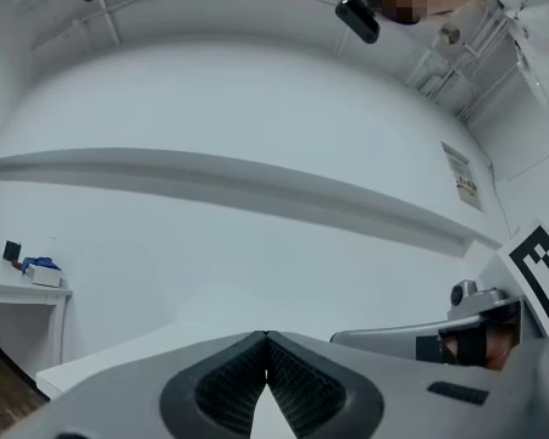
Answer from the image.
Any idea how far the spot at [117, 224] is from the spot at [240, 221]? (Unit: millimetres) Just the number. 627
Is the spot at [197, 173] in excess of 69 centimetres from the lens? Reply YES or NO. YES.
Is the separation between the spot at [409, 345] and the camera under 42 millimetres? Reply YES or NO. NO.
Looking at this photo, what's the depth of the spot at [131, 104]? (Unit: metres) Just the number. 0.850
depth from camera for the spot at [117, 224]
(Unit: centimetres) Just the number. 74.0
